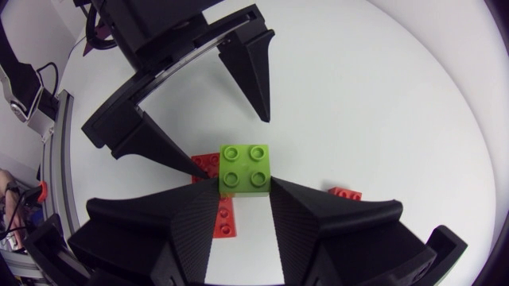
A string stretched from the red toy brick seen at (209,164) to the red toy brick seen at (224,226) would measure 0.059 meters.
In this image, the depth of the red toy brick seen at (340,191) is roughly 0.146 meters.
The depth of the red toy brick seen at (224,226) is 0.146 meters.
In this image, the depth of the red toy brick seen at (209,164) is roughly 0.158 meters.
